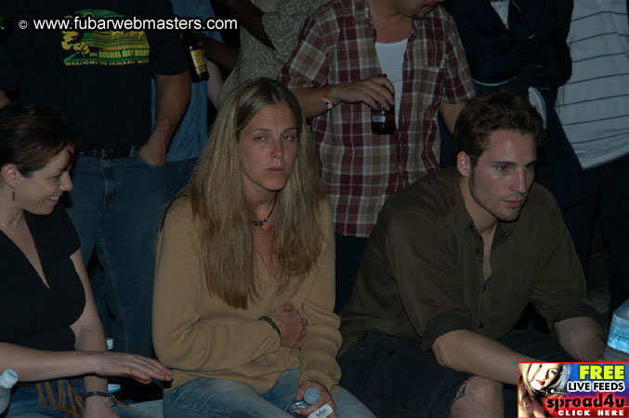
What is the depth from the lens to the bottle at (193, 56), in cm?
725.0
